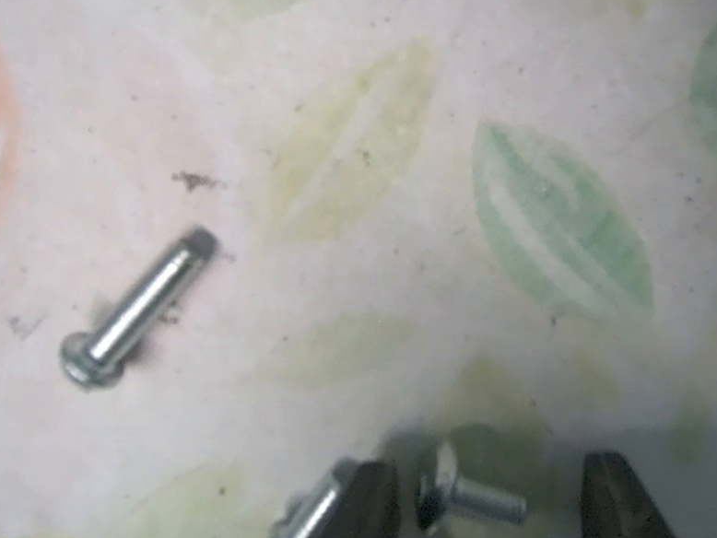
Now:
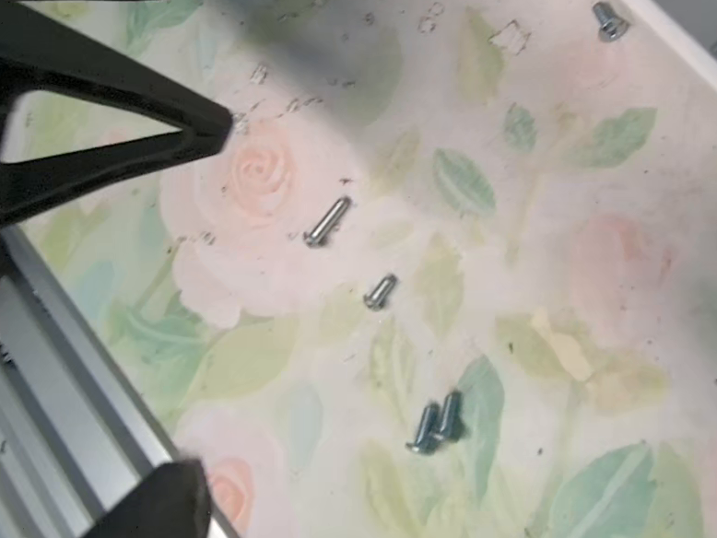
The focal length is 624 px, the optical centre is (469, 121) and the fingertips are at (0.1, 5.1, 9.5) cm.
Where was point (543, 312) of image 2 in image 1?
out of view
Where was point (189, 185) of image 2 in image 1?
out of view
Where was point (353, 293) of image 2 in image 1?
[233, 501]
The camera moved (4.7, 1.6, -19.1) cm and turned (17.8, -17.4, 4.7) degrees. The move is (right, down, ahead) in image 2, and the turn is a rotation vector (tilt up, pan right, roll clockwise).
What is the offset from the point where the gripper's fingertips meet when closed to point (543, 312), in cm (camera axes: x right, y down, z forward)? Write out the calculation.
Match in image 1: out of view, so can't triangulate
Depth by eye ~ 24.7 cm
Right of the camera ~ 2.9 cm
Down from the camera ~ 7.0 cm
From the fingertips = (right, down, depth) - fingertips = (2.9, 7.0, 24.7) - (0.1, 5.1, 9.5) = (2.8, 1.9, 15.2) cm
Would closing now pinch that exact spot? no
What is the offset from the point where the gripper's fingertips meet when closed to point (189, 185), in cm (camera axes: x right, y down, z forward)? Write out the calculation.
Match in image 1: out of view, so can't triangulate
Depth by eye ~ 31.9 cm
Right of the camera ~ -14.3 cm
Down from the camera ~ 3.0 cm
From the fingertips = (right, down, depth) - fingertips = (-14.3, 3.0, 31.9) - (0.1, 5.1, 9.5) = (-14.4, -2.1, 22.4) cm
Would closing now pinch that exact spot? no
